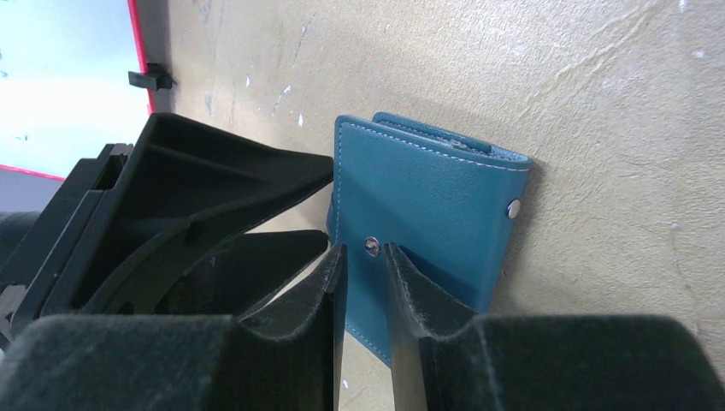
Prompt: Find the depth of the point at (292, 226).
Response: 248 millimeters

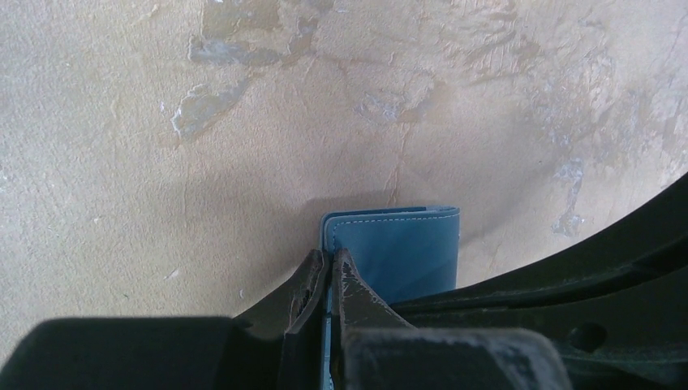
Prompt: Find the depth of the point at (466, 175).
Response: 194 millimeters

